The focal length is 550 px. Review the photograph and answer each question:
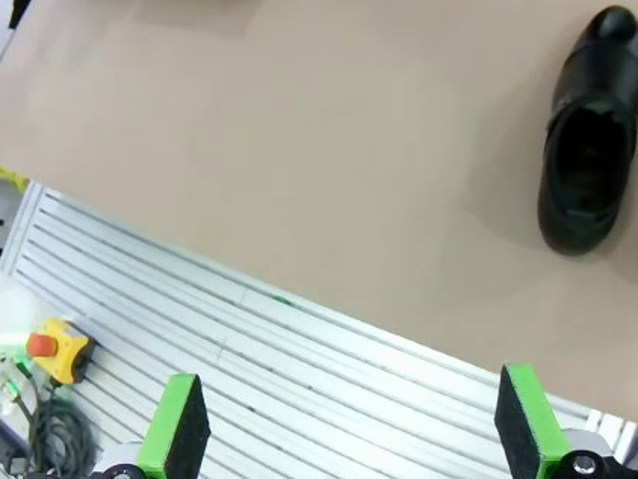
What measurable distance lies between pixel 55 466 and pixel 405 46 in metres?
0.809

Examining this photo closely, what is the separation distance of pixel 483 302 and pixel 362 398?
0.229 metres

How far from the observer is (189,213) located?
642 millimetres

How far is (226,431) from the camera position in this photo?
2.346 ft

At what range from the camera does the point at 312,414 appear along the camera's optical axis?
2.225ft

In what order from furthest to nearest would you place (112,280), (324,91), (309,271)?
(112,280) → (324,91) → (309,271)

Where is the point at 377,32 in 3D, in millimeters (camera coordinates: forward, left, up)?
(606, -66, 240)

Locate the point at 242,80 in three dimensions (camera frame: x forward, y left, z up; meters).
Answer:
(0.656, 0.095, 0.195)

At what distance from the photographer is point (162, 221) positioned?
653 millimetres

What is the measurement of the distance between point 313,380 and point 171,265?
277 millimetres

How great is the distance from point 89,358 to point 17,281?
24.3cm

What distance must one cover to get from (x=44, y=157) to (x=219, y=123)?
0.313 metres

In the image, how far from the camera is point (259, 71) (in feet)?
2.132

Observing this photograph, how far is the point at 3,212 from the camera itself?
2.075 metres

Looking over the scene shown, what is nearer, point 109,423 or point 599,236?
point 599,236

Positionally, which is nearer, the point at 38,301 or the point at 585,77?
the point at 585,77

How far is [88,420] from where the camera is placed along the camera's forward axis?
79.8 cm

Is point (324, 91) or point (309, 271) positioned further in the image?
point (324, 91)

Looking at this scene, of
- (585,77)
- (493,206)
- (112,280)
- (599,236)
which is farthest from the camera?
(112,280)

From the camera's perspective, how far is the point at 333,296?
1.840 ft

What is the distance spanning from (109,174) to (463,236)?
1.525ft

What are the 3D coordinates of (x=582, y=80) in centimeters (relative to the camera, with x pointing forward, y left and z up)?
(45.2, -24.2, 14.6)

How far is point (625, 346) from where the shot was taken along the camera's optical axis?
452 mm
